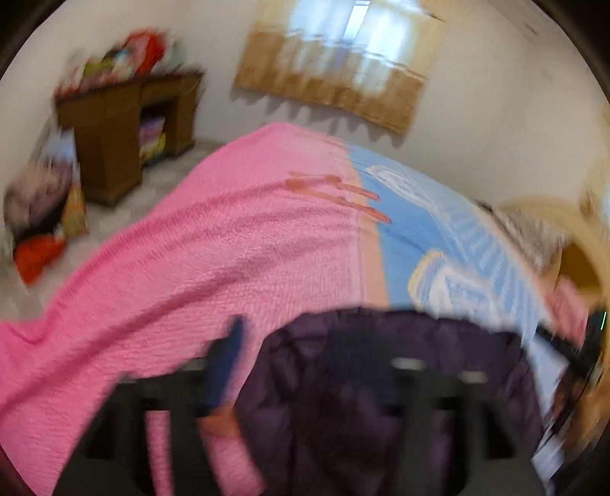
Between the wooden desk located at x=126, y=126 and the pink-and-blue bedspread located at x=248, y=248, the distance is 47.1 in.
Between the spot at pixel x=382, y=304 and the spot at pixel x=382, y=137, the distance is 69.9 in.
Between the spot at pixel x=317, y=104 and the spot at pixel x=291, y=174, the distance is 56.4 in.
Between the spot at pixel x=102, y=223 and the spot at pixel x=436, y=263, the distance is 56.9 in.
